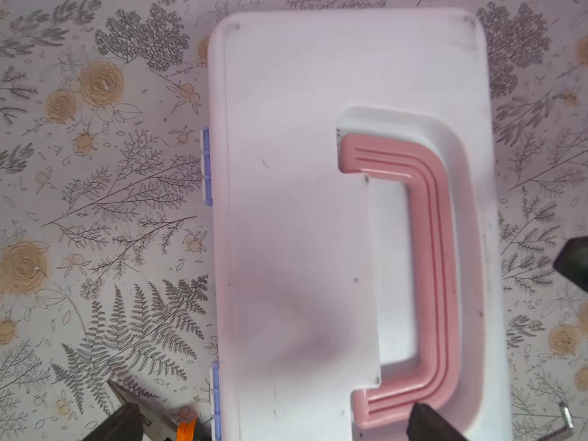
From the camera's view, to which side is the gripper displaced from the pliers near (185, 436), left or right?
Right
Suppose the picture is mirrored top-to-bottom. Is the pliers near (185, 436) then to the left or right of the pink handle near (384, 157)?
Left
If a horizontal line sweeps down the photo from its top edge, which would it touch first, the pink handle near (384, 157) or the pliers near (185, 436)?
The pink handle
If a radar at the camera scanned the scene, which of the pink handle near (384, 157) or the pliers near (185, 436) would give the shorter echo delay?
The pink handle
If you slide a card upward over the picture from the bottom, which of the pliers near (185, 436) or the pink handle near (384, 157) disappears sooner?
The pliers
